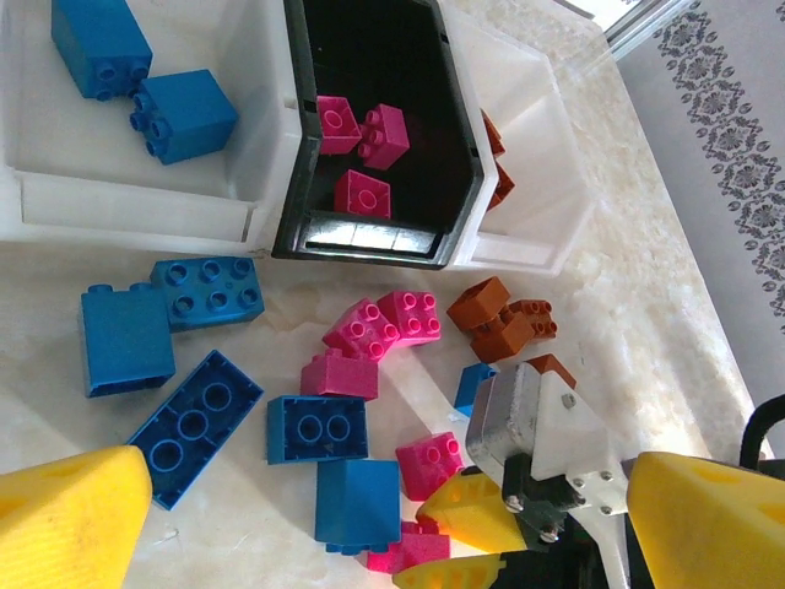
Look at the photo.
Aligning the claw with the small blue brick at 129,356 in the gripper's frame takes 0.106 m to the left and 0.035 m down.
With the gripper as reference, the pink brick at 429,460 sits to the right.
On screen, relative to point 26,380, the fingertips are lower.
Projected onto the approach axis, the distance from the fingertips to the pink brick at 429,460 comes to 0.134 m.
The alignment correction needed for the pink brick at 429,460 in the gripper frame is 0.024 m to the right and 0.129 m down.
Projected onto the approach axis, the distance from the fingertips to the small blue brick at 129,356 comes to 0.096 m.
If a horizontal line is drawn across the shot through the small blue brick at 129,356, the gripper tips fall below it.
